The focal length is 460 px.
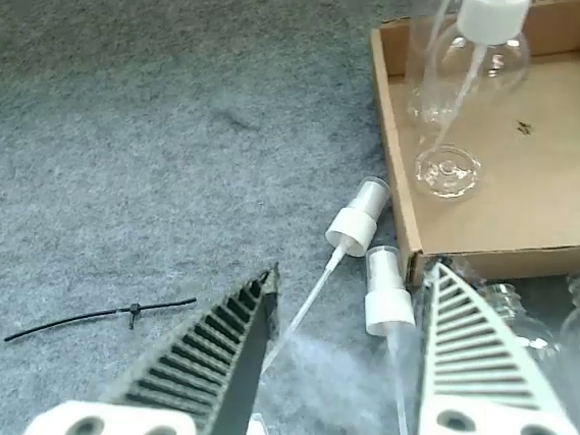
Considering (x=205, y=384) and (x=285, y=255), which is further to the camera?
(x=285, y=255)

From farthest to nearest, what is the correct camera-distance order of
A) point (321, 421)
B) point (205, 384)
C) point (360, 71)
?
point (360, 71) → point (321, 421) → point (205, 384)

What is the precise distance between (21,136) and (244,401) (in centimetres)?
31.5

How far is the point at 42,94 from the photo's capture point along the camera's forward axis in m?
0.35

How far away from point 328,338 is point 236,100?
0.18 m

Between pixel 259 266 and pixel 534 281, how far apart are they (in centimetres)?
14.1

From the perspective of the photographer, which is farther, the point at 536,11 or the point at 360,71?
the point at 360,71

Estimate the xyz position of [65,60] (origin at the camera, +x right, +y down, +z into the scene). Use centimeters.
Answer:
(-18.0, -12.6, 37.0)

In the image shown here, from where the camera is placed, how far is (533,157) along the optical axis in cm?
26.1

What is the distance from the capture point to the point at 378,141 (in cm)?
28.5

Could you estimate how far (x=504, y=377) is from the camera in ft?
0.28

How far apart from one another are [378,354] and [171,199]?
15.5 cm

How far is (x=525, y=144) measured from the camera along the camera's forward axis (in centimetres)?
26.6

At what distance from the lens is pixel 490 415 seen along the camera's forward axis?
74 mm

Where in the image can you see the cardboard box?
(535, 243)

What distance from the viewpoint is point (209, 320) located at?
0.11m

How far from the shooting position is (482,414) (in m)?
0.07

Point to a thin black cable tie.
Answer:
(97, 315)

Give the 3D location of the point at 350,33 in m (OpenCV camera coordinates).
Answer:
(0.044, -0.135, 0.335)
